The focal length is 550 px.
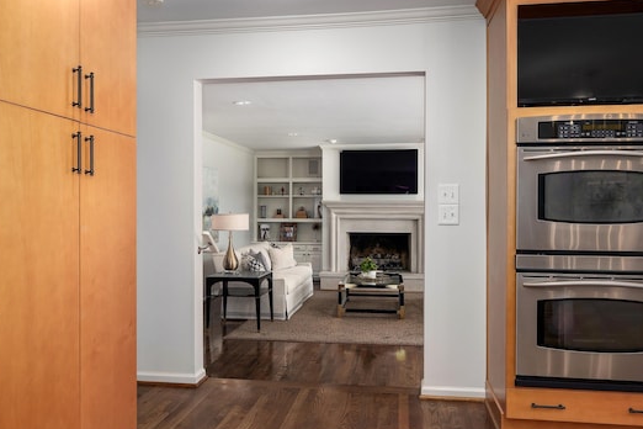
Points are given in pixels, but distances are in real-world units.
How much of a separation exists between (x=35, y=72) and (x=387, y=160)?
25.5 feet

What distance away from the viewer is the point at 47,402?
1.96 m

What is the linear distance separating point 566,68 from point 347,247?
7035 mm

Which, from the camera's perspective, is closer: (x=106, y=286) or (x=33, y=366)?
(x=33, y=366)

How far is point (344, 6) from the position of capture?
132 inches

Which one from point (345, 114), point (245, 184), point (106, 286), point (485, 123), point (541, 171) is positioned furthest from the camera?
point (245, 184)

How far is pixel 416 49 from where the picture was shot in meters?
3.47

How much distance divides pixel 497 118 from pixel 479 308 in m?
1.17

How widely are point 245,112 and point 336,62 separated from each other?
320 cm

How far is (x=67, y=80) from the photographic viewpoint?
6.71 ft

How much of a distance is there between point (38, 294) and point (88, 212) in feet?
1.37

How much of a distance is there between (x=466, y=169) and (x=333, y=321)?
3.40 metres

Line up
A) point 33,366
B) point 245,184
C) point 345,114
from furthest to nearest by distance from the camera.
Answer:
point 245,184
point 345,114
point 33,366

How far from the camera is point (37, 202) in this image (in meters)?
1.88

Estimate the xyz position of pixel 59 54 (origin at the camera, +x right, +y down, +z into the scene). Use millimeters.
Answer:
(-957, -583, 1995)

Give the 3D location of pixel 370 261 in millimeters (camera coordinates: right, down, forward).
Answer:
(639, 624, 7227)

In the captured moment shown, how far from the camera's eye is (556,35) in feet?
9.26

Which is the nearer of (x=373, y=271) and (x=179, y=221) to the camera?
(x=179, y=221)

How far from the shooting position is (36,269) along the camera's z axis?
188cm

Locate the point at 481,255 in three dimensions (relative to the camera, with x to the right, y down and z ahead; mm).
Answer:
(990, 256, 3418)

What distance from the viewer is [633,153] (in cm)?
271

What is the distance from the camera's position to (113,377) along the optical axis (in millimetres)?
2432

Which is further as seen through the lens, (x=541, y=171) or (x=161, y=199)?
(x=161, y=199)
